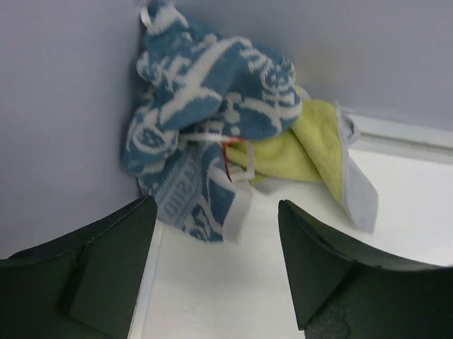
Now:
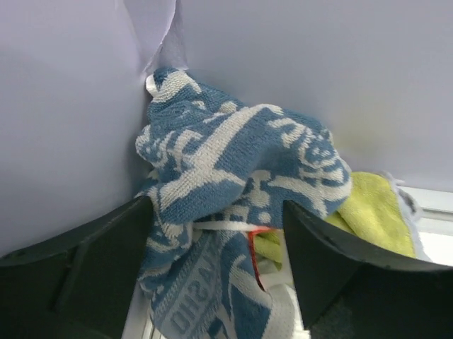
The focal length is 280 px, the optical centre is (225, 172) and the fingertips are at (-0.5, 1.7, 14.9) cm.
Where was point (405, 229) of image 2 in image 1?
[339, 144]
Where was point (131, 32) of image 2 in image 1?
out of view
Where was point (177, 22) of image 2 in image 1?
out of view
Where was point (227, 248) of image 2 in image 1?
[206, 154]
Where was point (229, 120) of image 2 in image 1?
[210, 49]
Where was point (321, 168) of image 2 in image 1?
[278, 92]
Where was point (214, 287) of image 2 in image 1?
[196, 183]
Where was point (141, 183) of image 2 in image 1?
[139, 100]
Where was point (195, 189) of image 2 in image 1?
[187, 102]
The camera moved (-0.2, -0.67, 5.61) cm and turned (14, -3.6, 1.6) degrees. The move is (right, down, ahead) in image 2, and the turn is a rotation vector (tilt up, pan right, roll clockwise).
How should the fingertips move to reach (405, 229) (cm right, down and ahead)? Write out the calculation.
In image 1: (339, 144)
Lens distortion: small
Without the rotation = (339, 144) rotated by (-14, 3.6, -1.6) degrees = (361, 209)
Parallax in x = 361 - 405 = -44 px
Pixels from centre = 361 - 225 = 136 px
Depth = (focal length * move right - pixels from centre * move ahead) / parallax = (280 * (-0.2) - 136 * 5.61) / (-44) = (-56 - 762.96) / (-44) = -818.96 / (-44) = 18.6 cm
Right of the camera ~ 12.2 cm
Down from the camera ~ 3.8 cm
Offset = (right, down, depth) - fingertips = (12.2, 3.8, 18.6) - (-0.5, 1.7, 14.9) = (12.7, 2.1, 3.7) cm
Between the fingers? no
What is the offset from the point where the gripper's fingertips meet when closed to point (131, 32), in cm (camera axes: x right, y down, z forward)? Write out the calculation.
In image 1: out of view, so can't triangulate
Depth by eye ~ 13.5 cm
Right of the camera ~ -4.6 cm
Down from the camera ~ -6.9 cm
Offset = (right, down, depth) - fingertips = (-4.6, -6.9, 13.5) - (-0.5, 1.7, 14.9) = (-4.1, -8.6, -1.4) cm
Between the fingers? no
